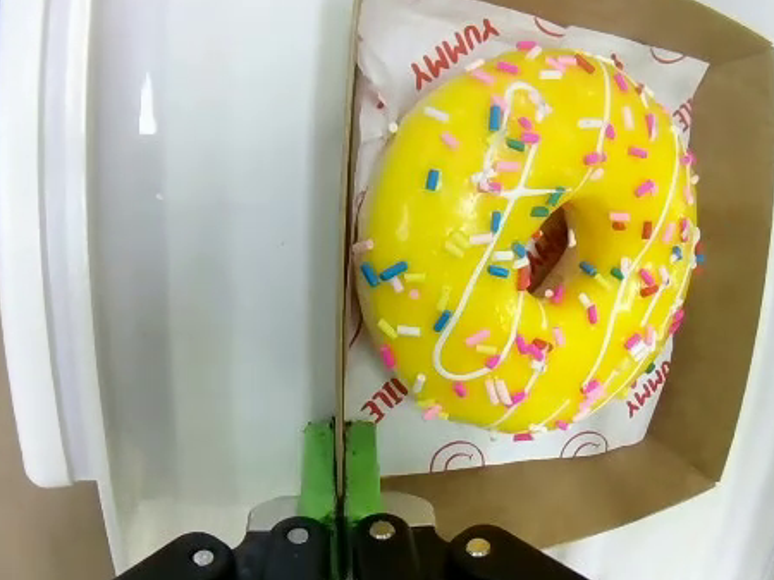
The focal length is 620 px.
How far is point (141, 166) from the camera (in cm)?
12.5
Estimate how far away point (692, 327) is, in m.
0.18
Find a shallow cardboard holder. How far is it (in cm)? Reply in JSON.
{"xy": [549, 503], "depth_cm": 16.7}
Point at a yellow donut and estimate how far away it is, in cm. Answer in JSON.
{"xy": [539, 133], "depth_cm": 12.0}
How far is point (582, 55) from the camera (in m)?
0.13
